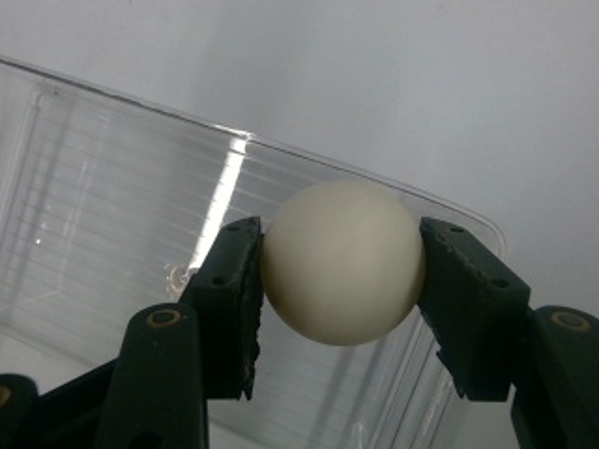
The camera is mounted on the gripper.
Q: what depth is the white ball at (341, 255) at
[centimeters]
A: 7.9
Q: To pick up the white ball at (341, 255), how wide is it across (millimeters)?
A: 34
